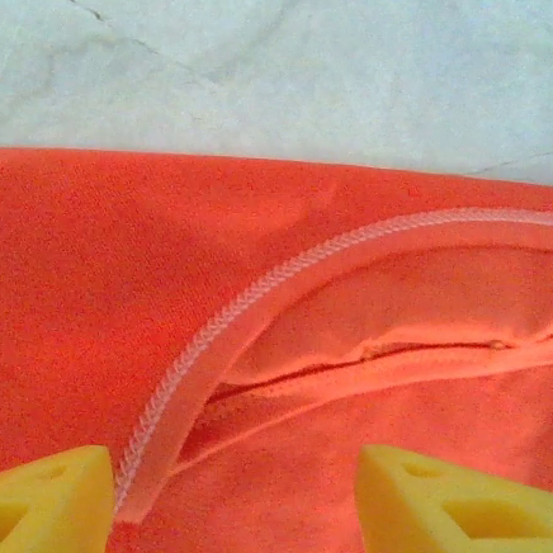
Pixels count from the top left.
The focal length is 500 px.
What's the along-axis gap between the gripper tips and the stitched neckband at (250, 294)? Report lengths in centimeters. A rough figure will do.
5 cm
